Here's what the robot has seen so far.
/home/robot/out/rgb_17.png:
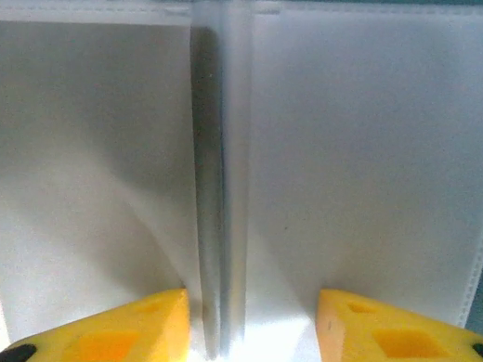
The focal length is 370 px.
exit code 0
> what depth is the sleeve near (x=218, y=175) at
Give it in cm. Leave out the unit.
8.5
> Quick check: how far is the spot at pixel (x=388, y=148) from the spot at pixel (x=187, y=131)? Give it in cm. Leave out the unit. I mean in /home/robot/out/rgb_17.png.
4.4
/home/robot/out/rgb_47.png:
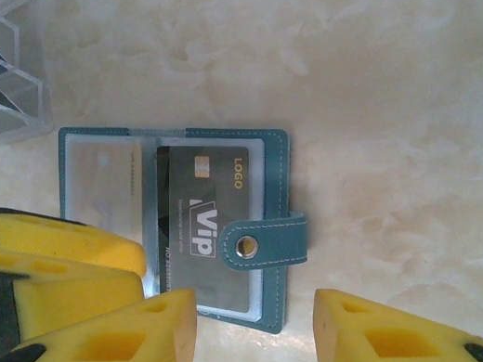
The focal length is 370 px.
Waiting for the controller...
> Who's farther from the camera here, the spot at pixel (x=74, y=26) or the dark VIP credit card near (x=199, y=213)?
spot at pixel (x=74, y=26)
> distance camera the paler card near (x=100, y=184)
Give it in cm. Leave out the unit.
22.4
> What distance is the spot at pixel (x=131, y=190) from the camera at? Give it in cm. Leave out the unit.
21.3
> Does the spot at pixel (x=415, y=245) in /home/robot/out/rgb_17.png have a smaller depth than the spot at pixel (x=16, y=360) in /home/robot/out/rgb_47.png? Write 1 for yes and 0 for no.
0
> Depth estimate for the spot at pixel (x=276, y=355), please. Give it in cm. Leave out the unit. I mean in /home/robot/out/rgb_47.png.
19.2
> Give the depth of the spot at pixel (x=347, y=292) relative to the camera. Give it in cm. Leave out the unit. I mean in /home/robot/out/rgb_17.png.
8.6
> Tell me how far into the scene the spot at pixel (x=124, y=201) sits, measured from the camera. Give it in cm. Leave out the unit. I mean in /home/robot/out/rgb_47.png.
21.6
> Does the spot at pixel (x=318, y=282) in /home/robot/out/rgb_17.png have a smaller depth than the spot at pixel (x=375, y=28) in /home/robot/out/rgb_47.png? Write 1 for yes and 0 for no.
1
